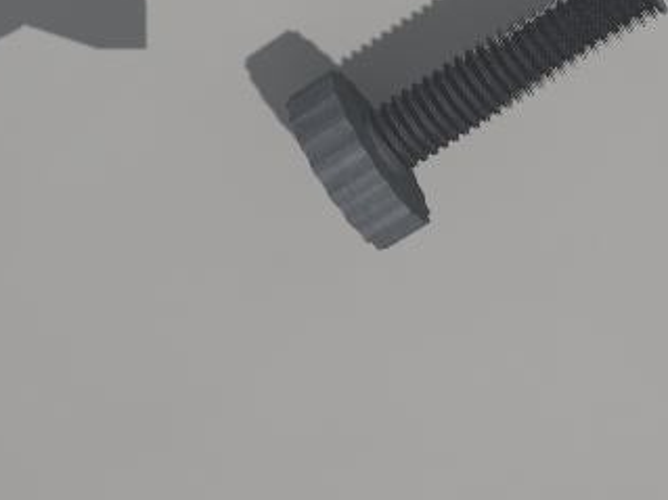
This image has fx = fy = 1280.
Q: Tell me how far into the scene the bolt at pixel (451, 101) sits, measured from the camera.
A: 16.2 cm.
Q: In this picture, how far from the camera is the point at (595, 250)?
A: 19.2 cm.
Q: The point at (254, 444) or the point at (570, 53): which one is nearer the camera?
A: The point at (570, 53).
